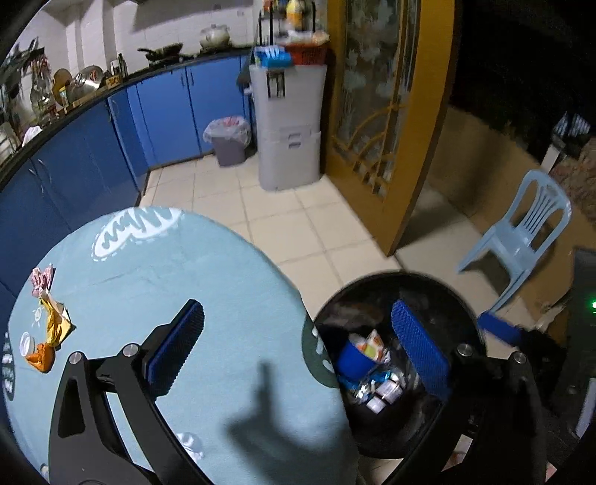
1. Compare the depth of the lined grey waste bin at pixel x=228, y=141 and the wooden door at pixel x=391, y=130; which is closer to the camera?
The wooden door
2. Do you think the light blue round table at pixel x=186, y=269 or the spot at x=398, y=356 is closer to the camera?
The light blue round table at pixel x=186, y=269
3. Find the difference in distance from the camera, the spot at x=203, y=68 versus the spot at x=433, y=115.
59.5 cm
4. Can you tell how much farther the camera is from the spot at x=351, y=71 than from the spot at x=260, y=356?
64.1 cm
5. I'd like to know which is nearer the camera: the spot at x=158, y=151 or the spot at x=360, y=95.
The spot at x=360, y=95
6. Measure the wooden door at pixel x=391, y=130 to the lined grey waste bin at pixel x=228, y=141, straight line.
104.9 cm
